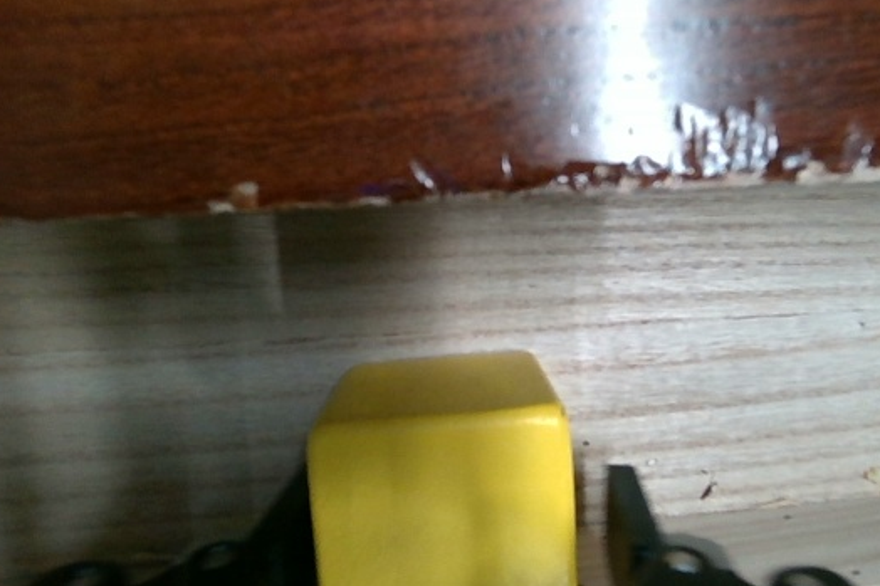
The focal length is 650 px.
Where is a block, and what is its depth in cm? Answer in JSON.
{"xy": [440, 457], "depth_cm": 12.1}
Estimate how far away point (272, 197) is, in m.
0.078
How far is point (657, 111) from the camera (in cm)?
8.2
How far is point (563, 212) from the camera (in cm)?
16.9
